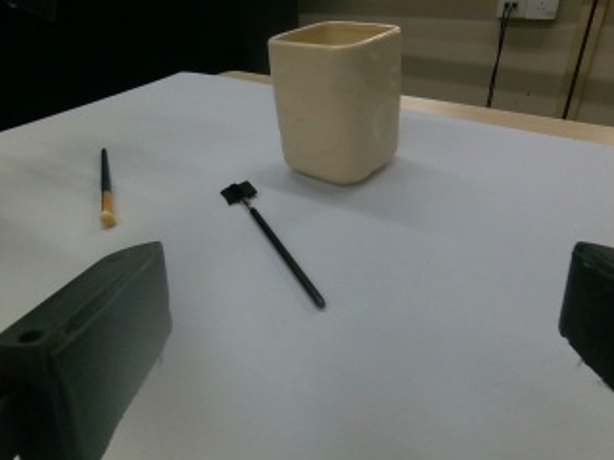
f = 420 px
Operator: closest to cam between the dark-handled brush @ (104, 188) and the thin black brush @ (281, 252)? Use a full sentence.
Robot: Of the two, the dark-handled brush @ (104, 188) and the thin black brush @ (281, 252), the one nearest the camera is the thin black brush.
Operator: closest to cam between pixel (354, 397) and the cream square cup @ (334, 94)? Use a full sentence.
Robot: Of the two, pixel (354, 397) and the cream square cup @ (334, 94), the one nearest the camera is pixel (354, 397).
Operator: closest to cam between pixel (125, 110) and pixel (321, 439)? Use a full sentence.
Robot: Of the two, pixel (125, 110) and pixel (321, 439), the one nearest the camera is pixel (321, 439).
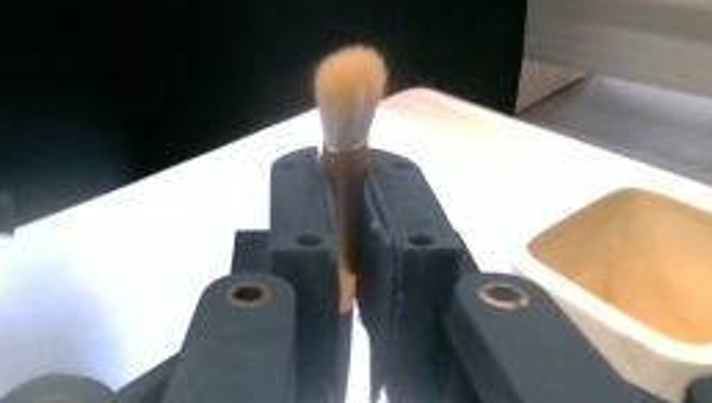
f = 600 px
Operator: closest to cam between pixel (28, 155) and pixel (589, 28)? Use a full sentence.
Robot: Of the two, pixel (28, 155) and pixel (589, 28), the one nearest the camera is pixel (28, 155).
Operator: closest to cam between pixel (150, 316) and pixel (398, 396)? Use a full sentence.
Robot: Of the two, pixel (150, 316) and pixel (398, 396), the one nearest the camera is pixel (398, 396).
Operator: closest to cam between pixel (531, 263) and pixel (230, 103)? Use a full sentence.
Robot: Of the two, pixel (531, 263) and pixel (230, 103), the one nearest the camera is pixel (531, 263).
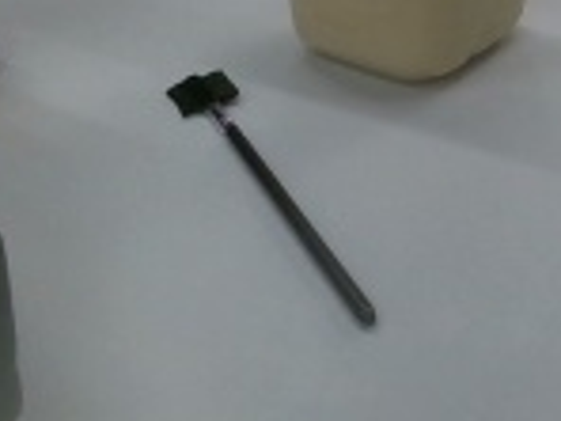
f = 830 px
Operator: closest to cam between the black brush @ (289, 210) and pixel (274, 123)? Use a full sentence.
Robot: Of the two, the black brush @ (289, 210) and pixel (274, 123), the one nearest the camera is the black brush @ (289, 210).
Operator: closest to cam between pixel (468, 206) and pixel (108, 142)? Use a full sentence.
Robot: Of the two, pixel (468, 206) and pixel (108, 142), the one nearest the camera is pixel (468, 206).
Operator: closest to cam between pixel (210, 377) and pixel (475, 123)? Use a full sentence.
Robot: Of the two, pixel (210, 377) and pixel (475, 123), the one nearest the camera is pixel (210, 377).
